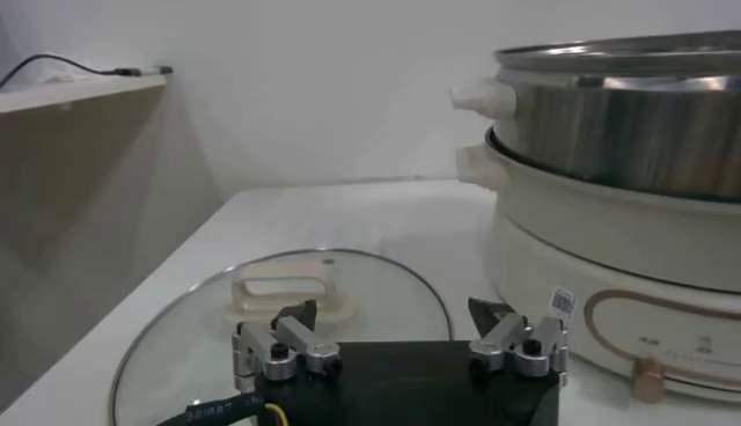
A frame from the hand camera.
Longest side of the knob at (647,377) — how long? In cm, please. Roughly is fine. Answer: About 3 cm.
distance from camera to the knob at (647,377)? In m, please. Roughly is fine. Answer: The depth is 0.24 m.
